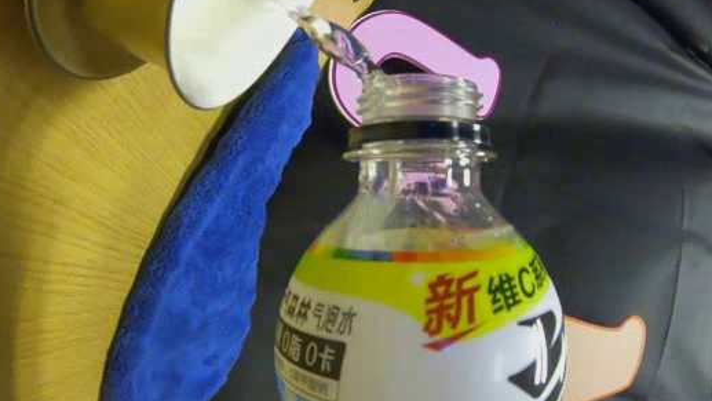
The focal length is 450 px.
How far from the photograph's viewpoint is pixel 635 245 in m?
0.740

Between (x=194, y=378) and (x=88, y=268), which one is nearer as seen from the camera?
(x=88, y=268)

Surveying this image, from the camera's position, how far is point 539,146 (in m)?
0.784

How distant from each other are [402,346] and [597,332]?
77.3 centimetres

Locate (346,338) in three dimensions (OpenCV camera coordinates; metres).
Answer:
(-0.002, 0.027, 0.074)

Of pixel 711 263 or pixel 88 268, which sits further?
pixel 711 263

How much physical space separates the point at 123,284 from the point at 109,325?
0.049m

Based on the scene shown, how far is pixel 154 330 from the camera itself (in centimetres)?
42.2

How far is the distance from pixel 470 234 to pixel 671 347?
92.7 centimetres

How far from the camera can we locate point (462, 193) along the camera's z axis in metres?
0.090

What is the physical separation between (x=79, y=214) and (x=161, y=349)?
247mm

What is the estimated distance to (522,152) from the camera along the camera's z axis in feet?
2.556

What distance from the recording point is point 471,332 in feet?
0.232

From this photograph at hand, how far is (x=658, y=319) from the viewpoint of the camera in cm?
70.4

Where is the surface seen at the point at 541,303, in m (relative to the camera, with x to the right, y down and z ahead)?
(0.036, 0.022, 0.079)

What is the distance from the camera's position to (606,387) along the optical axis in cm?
64.6

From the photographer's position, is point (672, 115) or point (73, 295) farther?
point (672, 115)
